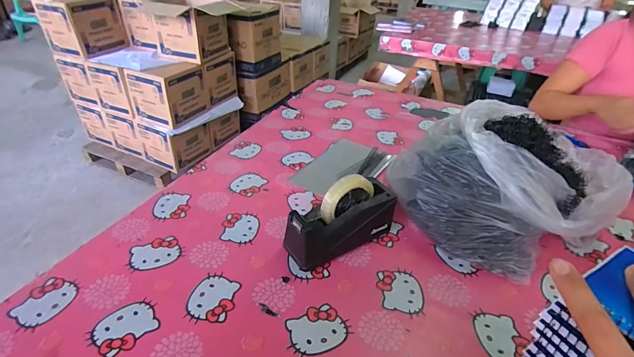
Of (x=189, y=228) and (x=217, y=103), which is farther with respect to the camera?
(x=217, y=103)

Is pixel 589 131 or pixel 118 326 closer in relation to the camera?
pixel 118 326

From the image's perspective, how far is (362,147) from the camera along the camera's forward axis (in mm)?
954

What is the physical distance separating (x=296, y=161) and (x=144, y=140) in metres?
1.906

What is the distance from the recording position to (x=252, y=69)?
8.822 ft

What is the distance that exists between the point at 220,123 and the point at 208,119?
15.4 cm

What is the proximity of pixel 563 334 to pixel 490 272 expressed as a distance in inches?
15.09

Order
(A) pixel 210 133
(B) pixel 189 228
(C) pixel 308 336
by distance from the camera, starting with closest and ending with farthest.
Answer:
(C) pixel 308 336, (B) pixel 189 228, (A) pixel 210 133

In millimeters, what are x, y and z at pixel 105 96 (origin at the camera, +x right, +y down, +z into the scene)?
(-1479, -576, 2396)

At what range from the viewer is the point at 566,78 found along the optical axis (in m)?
1.109

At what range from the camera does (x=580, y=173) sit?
0.705 metres

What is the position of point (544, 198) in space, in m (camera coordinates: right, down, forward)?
(0.373, 0.032, 0.564)

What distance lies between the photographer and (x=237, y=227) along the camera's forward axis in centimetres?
68.9

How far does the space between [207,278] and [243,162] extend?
38.0 cm

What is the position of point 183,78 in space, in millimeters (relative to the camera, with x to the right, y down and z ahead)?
(-825, -620, 2118)

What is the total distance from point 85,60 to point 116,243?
7.445 ft

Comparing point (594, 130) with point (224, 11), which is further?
point (224, 11)

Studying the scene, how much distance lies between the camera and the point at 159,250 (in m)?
0.630

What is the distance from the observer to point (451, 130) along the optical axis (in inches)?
26.49

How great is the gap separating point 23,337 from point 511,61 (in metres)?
2.337

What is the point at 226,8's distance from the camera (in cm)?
221.7

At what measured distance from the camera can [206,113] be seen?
7.963 ft

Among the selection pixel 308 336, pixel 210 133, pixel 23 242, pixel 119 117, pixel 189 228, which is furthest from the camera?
pixel 210 133
